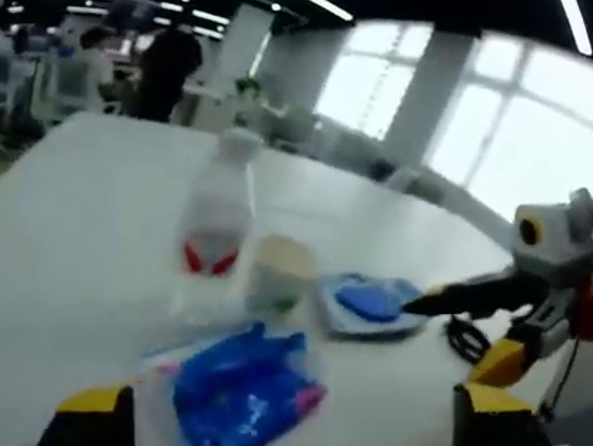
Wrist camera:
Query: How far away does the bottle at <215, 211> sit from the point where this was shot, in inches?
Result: 8.6 inches
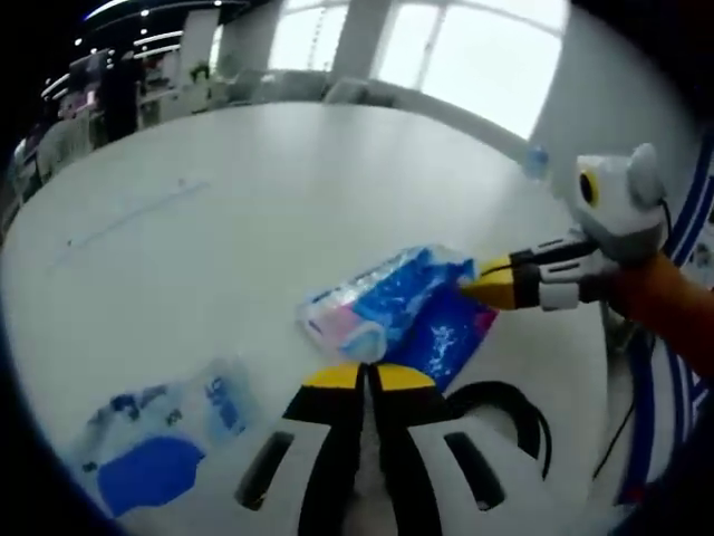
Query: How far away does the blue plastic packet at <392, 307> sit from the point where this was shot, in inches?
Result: 5.8 inches
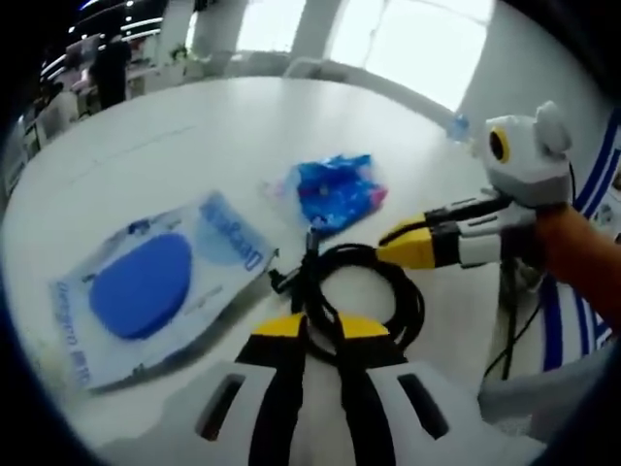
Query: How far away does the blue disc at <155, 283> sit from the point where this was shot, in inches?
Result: 4.4 inches
